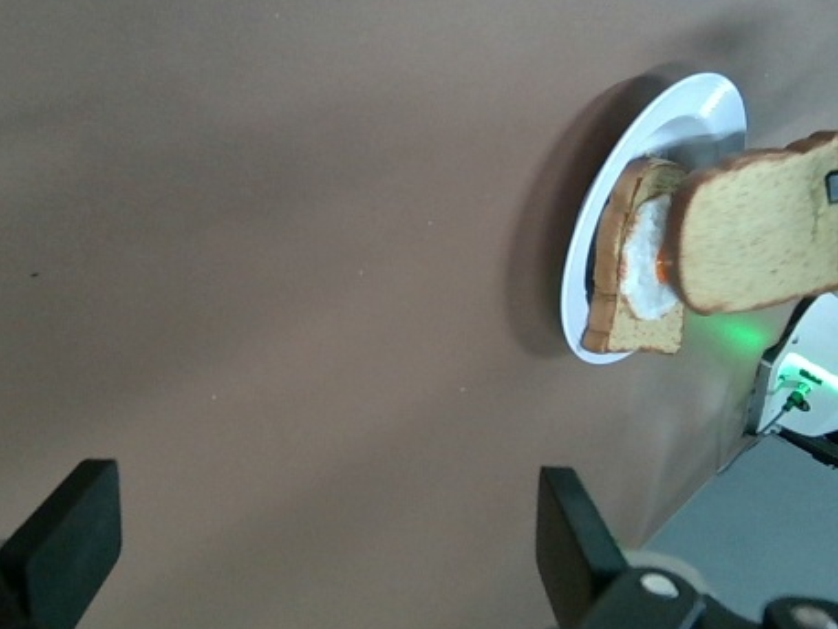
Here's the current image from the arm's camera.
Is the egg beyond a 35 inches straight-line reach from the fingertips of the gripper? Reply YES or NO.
NO
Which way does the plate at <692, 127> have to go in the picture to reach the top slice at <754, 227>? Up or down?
down
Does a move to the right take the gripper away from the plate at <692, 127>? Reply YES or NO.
NO
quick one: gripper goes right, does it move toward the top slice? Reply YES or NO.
YES
